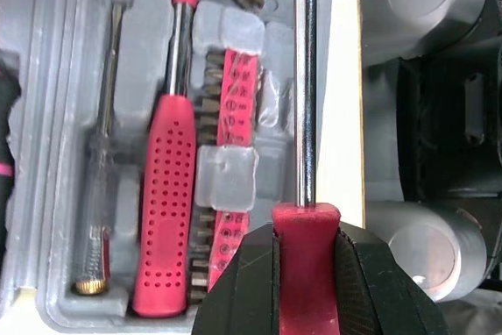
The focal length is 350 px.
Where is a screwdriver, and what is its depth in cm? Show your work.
Location: (160, 292)
Opposite edges: (146, 156), (195, 159)
Apparent size = √((195 − 146)² + (159 − 156)²) = 49 px
Physical size ≈ 2.1 cm
Depth = focal length × physical size ÷ apparent size = 350 × 2.1 ÷ 49 = 15.0 cm
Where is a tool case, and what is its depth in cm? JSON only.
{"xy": [51, 39], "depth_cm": 14.2}
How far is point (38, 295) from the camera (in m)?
0.139
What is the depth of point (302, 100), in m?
0.089
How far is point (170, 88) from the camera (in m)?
0.159
